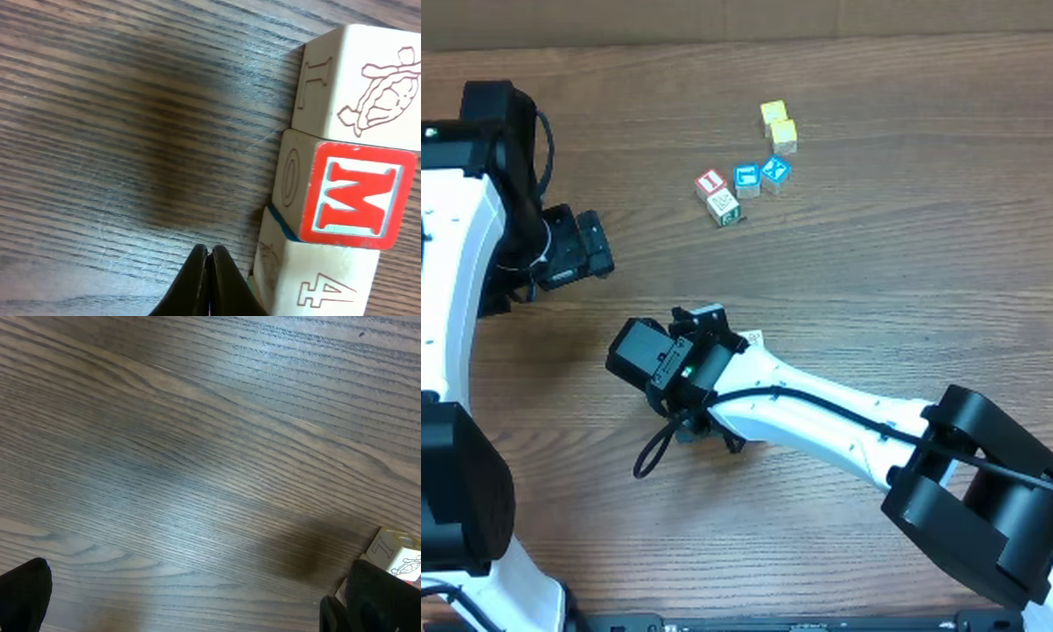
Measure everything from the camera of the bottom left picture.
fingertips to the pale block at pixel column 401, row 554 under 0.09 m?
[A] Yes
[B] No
B
